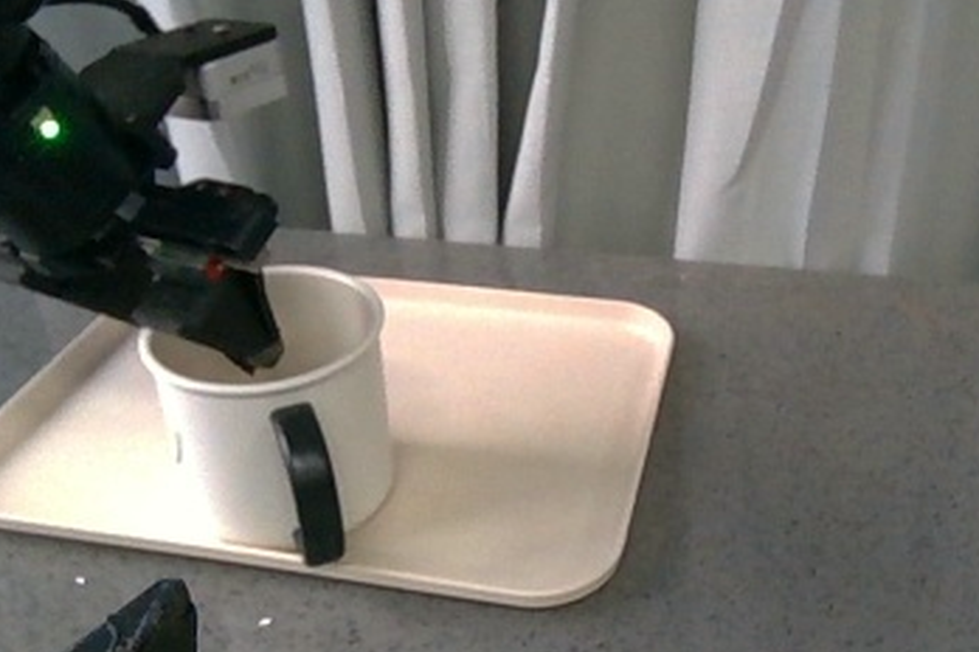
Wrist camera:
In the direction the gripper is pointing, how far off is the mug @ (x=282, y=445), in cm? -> Around 26.3 cm
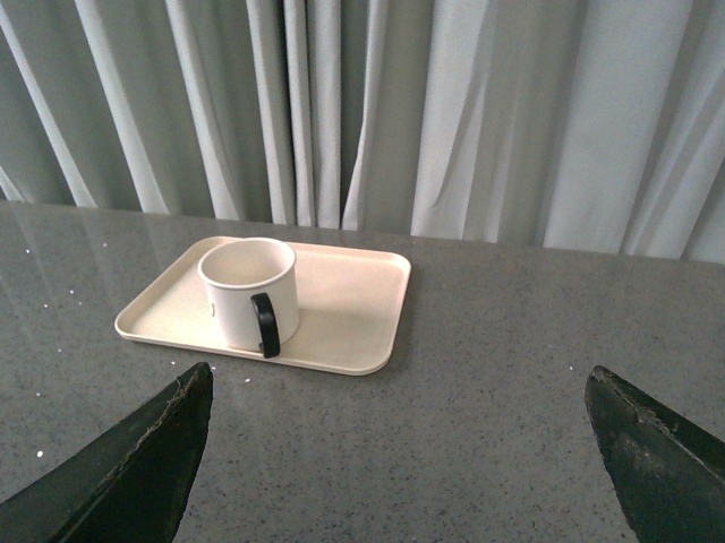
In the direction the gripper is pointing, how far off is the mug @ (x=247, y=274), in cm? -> Around 35.2 cm
